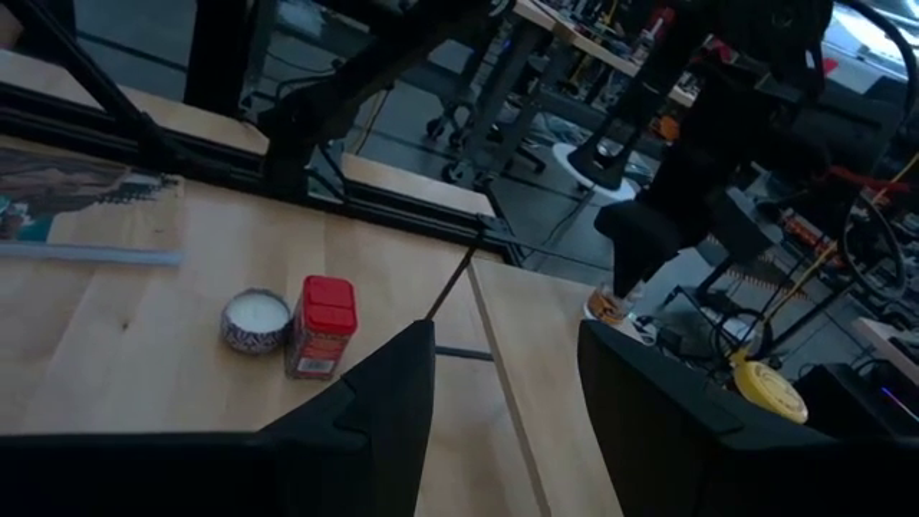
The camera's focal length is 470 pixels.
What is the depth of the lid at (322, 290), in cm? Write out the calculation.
Actual size ≈ 4.7 cm
Edge pixels: (303, 288), (354, 294)
Size in pixels = √((354 - 303)² + (294 - 288)²) = 51 px
Depth = focal length × actual size / size in pixels = 470 × 4.7 / 51 = 43.3 cm
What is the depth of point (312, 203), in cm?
65.9
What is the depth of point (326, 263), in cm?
59.1
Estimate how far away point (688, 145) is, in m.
0.382
